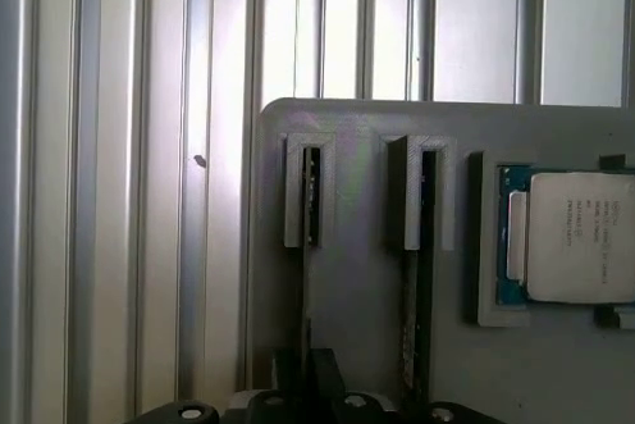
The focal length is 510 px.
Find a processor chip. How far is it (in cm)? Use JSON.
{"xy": [585, 218], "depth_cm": 16.1}
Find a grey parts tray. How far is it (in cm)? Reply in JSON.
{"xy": [394, 281], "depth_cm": 17.5}
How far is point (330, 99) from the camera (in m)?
0.18
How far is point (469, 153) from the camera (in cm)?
17.4
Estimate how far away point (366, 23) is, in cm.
18.2
